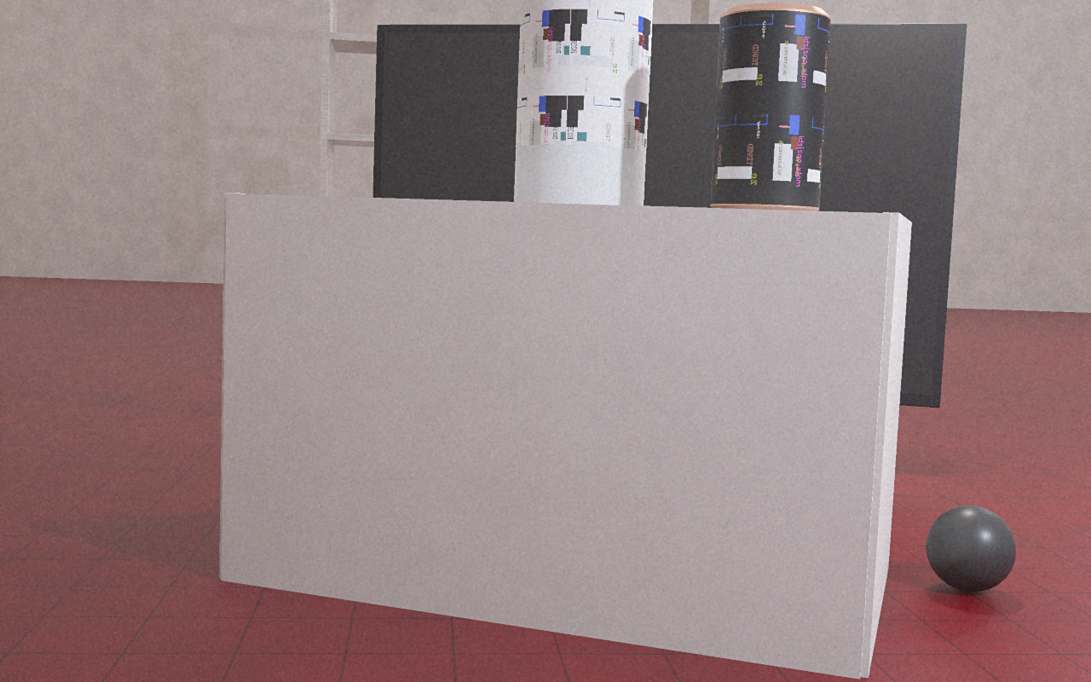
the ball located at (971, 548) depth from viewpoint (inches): 30
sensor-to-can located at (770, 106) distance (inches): 27
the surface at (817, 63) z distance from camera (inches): 27
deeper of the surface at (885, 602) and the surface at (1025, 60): surface at (1025, 60)
